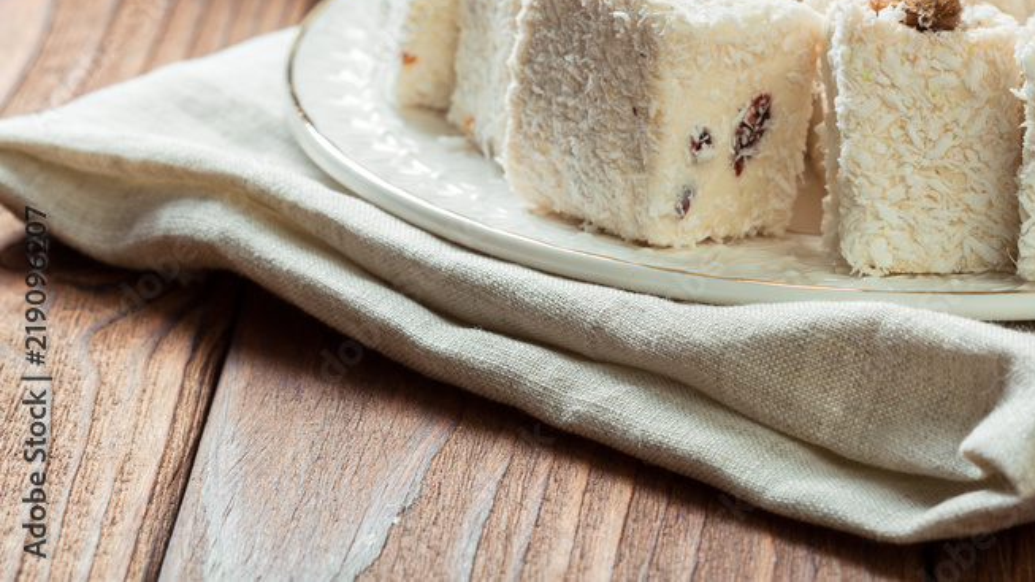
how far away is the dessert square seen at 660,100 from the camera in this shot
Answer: 36.1 cm
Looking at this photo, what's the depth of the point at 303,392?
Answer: 36.0 cm
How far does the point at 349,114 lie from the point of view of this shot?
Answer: 40.4 cm
